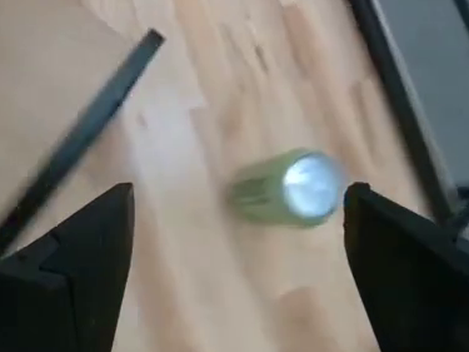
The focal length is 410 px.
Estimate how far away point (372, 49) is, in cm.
50.7
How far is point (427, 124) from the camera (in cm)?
49.1
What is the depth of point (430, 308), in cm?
6.9
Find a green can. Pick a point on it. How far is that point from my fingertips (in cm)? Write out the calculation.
Where the fingertips would meet: pixel (241, 202), depth ≈ 10.9 cm
Green can: pixel (285, 192), depth ≈ 30.8 cm
Forward = object depth - fingertip depth = 30.8 - 10.9 = 19.9 cm
Right of the fingertips ≈ 5.3 cm
Down from the fingertips ≈ 2.7 cm
Total distance = √(forward² + right² + down²) = √(19.9² + 5.3² + 2.7²) = 20.8 cm
